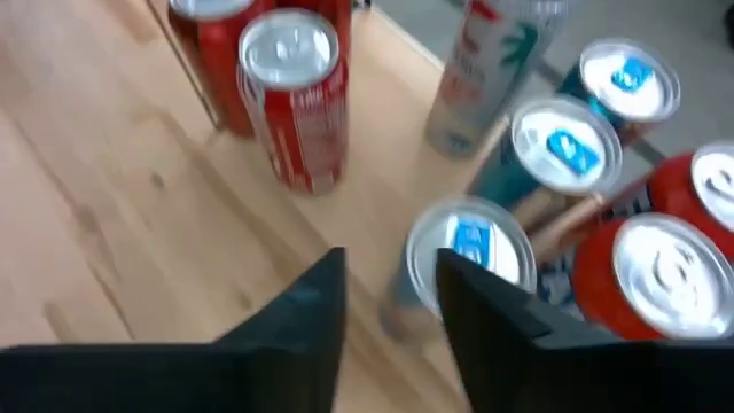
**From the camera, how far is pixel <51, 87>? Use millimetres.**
387 mm

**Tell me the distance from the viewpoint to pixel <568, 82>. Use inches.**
7.9 in

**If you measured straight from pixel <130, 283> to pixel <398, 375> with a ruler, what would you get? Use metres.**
0.234 m

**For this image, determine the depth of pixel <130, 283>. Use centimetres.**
31.0 cm

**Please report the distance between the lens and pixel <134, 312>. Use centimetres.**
30.1 cm

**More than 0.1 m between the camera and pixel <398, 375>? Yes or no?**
yes

